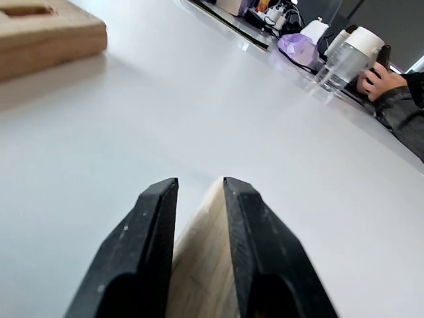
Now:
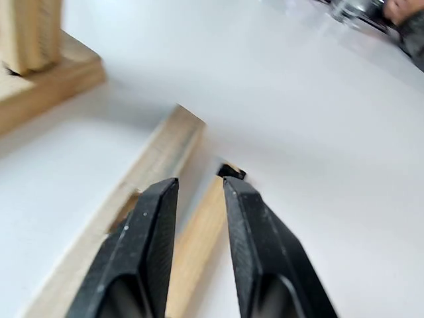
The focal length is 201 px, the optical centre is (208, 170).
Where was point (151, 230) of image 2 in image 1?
on the gripper
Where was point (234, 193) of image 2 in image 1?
on the gripper
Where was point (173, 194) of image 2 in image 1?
on the gripper
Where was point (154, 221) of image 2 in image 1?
on the gripper
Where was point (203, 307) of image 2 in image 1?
out of view
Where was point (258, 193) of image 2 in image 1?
on the gripper
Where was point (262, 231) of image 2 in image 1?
on the gripper
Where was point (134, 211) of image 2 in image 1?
on the gripper
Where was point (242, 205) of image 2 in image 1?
on the gripper
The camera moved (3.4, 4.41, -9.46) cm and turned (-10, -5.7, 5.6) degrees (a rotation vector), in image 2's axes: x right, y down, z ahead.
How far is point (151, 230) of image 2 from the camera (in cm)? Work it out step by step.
Match in image 1: it moves with the camera, so can't triangulate
Estimated depth ~ 6.2 cm
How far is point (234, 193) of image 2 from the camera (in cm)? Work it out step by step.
Match in image 1: it moves with the camera, so can't triangulate
Estimated depth ~ 7.7 cm
